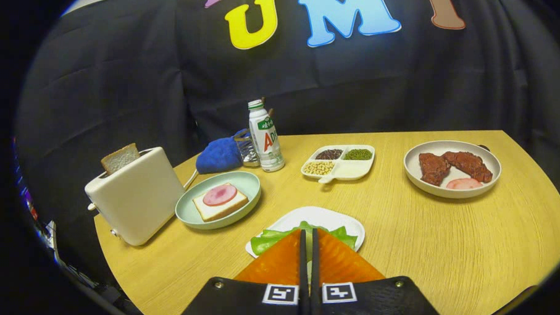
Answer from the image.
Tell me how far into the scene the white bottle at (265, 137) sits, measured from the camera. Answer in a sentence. The distance from the camera to the white bottle at (265, 137) is 19.8 in.
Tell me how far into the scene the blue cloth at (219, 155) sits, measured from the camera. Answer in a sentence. The distance from the camera to the blue cloth at (219, 155) is 24.1 in.
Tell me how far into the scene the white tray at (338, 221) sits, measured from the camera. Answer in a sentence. The distance from the camera to the white tray at (338, 221) is 11.2 in.
